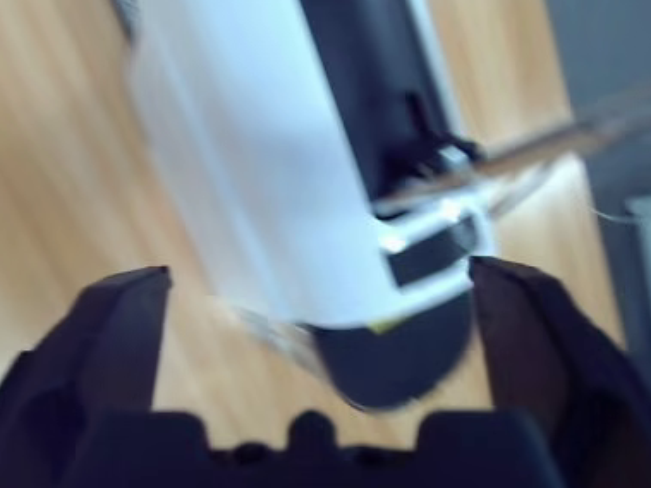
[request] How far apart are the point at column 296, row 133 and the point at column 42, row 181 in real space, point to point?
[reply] 0.227 meters.
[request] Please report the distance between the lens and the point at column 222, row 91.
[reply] 0.219 meters.
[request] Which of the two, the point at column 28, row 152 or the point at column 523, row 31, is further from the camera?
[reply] The point at column 523, row 31.
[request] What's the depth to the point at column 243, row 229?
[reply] 0.259 meters.
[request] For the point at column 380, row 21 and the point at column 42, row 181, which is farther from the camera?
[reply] The point at column 42, row 181.
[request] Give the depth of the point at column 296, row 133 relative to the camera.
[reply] 0.206 meters.
